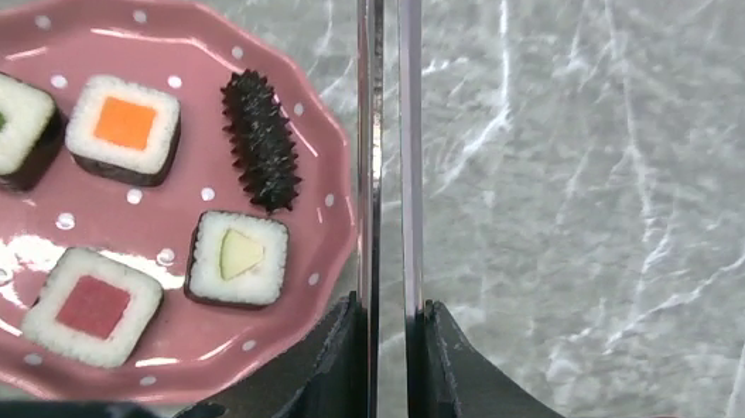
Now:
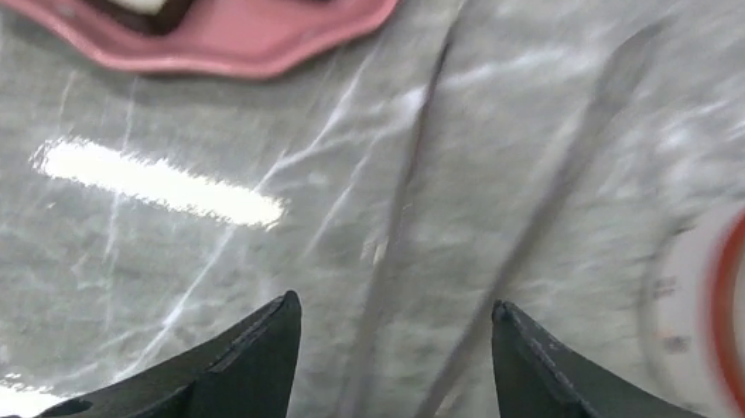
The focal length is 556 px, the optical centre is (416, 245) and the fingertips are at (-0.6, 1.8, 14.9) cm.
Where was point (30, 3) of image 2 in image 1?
[0, 369]
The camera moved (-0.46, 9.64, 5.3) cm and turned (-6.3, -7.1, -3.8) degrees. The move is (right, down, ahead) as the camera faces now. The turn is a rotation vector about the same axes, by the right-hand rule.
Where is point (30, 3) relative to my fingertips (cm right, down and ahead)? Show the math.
In image 1: (0, 369)
Lens distortion: small
With the camera's turn undone = (0, 369) rotated by (6.3, 7.1, 3.8) degrees = (99, 276)
Parallax in y = 276 − 3 = 273 px
Pixels from centre = 276 − 245 = 31 px
Depth = (focal length × move down − pixels from centre × move ahead) / parallax = (556 × 9.64 − 31 × 5.3) / 273 = (5359.84 − 164.3) / 273 = 5195.54 / 273 = 19.0 cm
Right of the camera ≈ -13.4 cm
Down from the camera ≈ -8.4 cm
From the fingertips = (right, down, depth) − fingertips = (-13.4, -8.4, 19.0) − (-0.6, 1.8, 14.9) = (-12.8, -10.2, 4.1) cm
Would closing now pinch that exact spot? no
